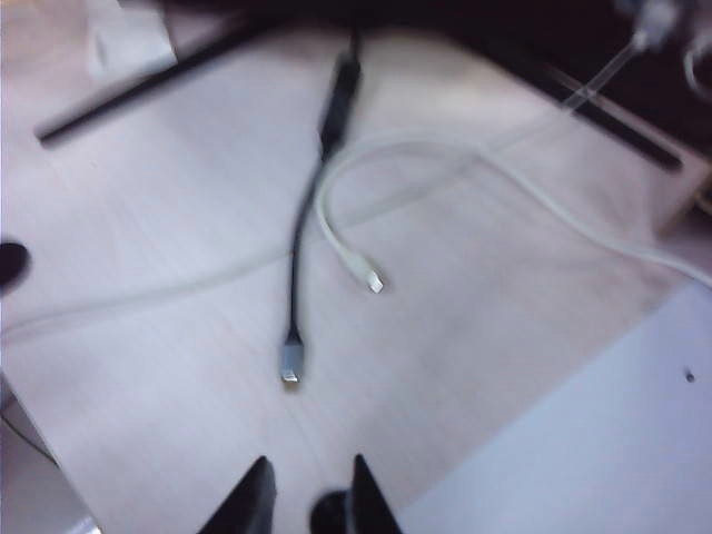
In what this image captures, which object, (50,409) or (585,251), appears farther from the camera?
(585,251)

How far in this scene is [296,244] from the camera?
33.1cm

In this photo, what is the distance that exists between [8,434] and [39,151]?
208 mm

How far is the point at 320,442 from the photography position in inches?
10.63

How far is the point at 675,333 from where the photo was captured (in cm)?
30.5

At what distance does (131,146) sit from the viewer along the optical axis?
0.380 metres

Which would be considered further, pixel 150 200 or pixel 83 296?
pixel 150 200

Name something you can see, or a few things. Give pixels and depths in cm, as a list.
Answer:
- table (168, 335): 30.1 cm

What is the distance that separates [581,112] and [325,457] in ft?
1.055

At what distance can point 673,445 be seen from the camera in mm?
271

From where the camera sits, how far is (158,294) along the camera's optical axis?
316 millimetres

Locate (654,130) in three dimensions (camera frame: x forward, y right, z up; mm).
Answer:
(389, 224, 103)

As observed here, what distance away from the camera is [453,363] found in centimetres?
29.4

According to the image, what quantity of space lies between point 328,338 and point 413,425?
69mm

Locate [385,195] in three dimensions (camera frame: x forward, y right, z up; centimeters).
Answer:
(35.8, 1.6, 5.0)

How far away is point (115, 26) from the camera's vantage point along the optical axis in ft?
1.449

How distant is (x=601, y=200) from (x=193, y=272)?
282mm
